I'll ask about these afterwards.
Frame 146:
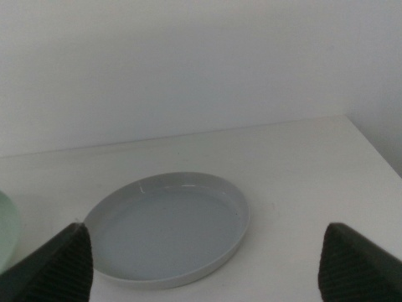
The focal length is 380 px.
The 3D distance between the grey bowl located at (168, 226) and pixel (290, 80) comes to 12.7 in.
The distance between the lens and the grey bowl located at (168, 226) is 16.6 in.
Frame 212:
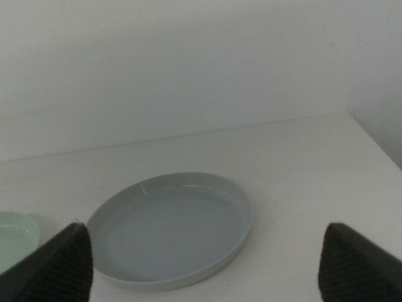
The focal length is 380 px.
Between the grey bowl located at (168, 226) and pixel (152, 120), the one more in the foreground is the grey bowl located at (168, 226).
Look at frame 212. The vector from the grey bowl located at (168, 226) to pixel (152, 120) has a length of 10.3 in.
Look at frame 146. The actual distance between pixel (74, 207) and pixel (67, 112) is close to 8.4 in.
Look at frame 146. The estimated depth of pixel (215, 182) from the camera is 18.5 in.
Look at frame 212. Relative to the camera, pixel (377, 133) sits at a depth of 25.7 in.
